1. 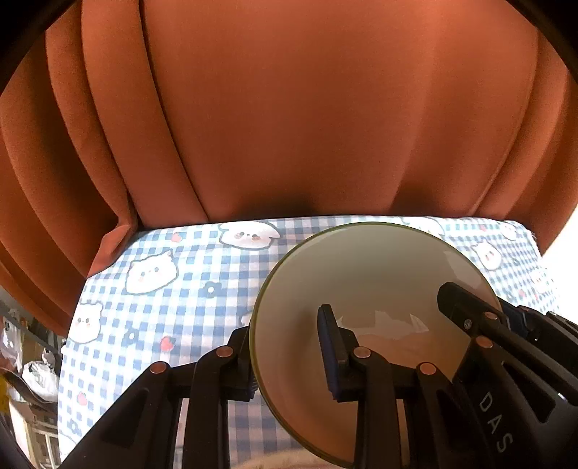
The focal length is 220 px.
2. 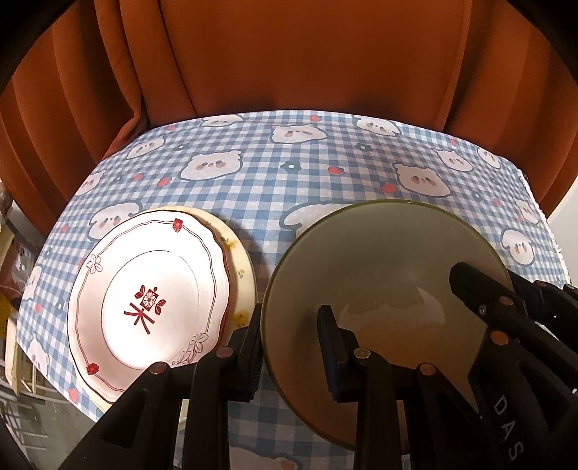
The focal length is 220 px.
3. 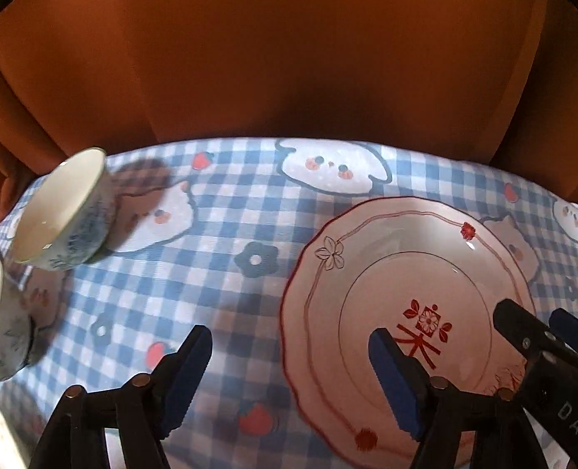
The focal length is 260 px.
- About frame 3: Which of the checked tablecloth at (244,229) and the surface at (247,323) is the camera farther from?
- The checked tablecloth at (244,229)
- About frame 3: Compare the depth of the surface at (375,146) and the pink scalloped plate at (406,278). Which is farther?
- The surface at (375,146)
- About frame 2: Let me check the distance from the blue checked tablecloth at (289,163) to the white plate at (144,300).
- Approximately 0.255 metres
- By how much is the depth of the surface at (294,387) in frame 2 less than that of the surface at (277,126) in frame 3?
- 0.164 metres
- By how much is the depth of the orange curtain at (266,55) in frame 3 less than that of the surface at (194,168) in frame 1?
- 0.109 metres
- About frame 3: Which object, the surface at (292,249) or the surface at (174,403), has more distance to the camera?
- The surface at (292,249)
